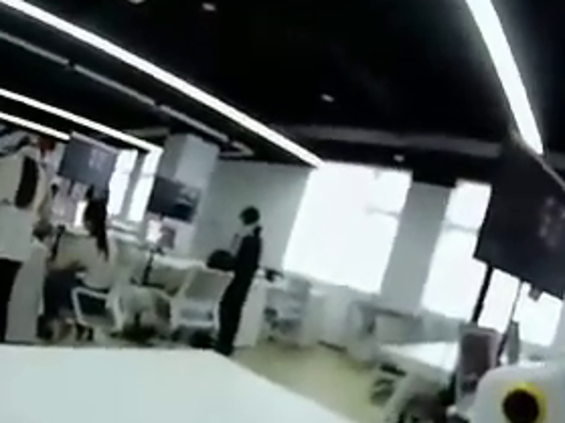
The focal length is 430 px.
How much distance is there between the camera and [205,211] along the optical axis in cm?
717.0

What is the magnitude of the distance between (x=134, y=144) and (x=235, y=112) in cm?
277.8

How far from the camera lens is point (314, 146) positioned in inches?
236.67

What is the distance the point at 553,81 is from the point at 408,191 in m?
2.924

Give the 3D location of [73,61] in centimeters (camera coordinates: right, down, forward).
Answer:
(-272.3, -191.8, 472.9)

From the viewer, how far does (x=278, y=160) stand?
22.044 ft

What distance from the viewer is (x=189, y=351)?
1.366 m

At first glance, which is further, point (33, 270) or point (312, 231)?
point (312, 231)

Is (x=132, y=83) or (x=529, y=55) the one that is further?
(x=132, y=83)

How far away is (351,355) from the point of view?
491.6 cm

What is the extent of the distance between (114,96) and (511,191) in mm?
6014

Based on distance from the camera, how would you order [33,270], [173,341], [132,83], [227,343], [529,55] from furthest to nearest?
[132,83] > [227,343] > [173,341] > [33,270] > [529,55]

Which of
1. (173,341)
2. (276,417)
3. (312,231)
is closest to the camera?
(276,417)

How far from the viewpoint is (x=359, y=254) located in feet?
17.953

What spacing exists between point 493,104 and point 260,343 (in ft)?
11.537

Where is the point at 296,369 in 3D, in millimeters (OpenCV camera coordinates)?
(100, 1540, 4036)

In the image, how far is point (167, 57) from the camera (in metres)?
4.128

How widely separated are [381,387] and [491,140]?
289.3cm

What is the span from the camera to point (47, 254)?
289.9 cm

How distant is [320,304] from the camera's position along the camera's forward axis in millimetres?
5171

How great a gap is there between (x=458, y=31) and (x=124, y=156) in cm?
557.4

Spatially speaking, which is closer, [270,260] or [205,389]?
[205,389]

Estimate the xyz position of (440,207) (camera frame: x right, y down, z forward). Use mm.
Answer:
(1949, -73, 5087)
